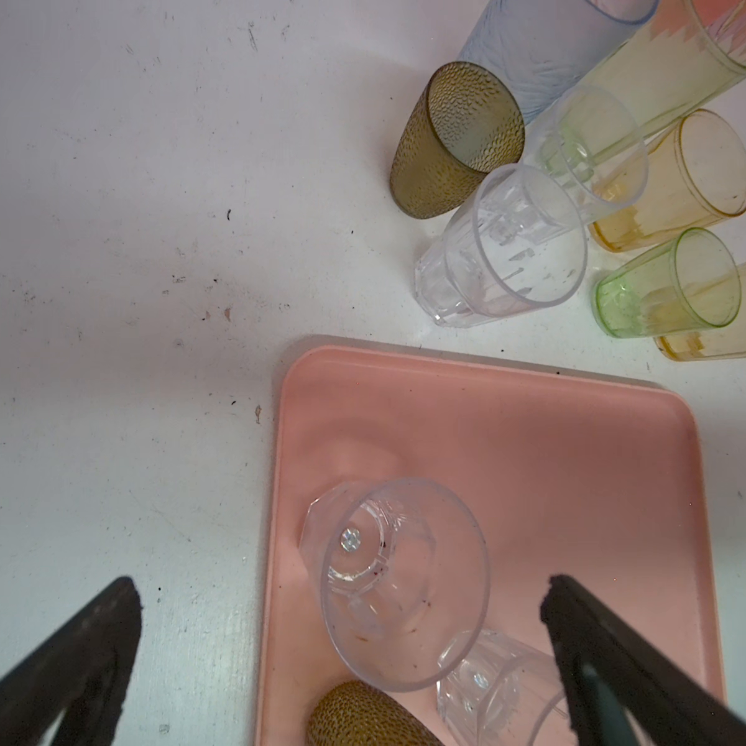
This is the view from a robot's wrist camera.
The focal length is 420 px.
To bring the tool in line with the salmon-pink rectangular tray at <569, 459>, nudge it right.
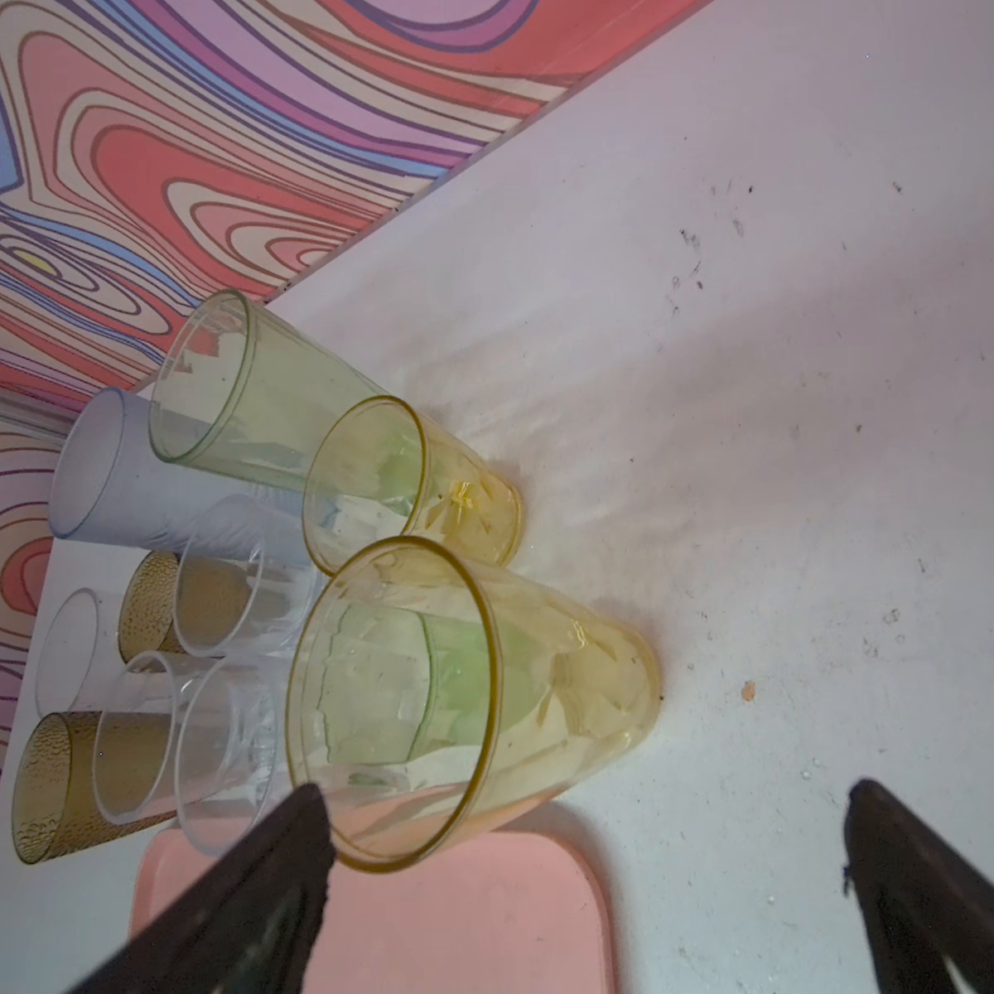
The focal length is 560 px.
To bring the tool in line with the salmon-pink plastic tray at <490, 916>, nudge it left.
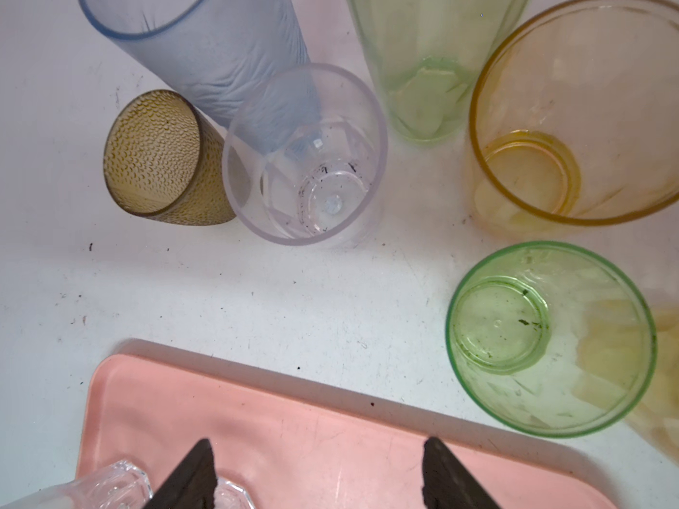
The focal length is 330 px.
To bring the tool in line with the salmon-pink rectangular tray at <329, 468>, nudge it right.
